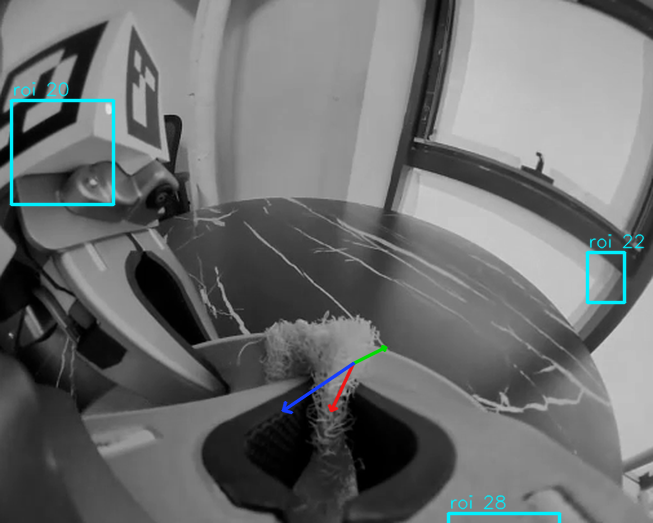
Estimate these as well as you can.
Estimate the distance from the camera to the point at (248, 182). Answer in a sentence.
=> The camera is separated from the point at (248, 182) by 891 millimetres.
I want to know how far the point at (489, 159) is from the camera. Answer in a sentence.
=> The range from the camera to the point at (489, 159) is 474 millimetres.
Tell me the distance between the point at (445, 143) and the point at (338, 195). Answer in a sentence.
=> Going straight from the point at (445, 143) to the point at (338, 195) covers 472 millimetres.
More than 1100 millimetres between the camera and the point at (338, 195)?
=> no
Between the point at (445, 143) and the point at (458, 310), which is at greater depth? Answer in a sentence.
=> For the point at (445, 143) versus the point at (458, 310), the deeper object is the point at (445, 143).
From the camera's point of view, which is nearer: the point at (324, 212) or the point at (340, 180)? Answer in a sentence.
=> Checking the point at (324, 212) against the point at (340, 180), the one with less depth is the point at (324, 212).
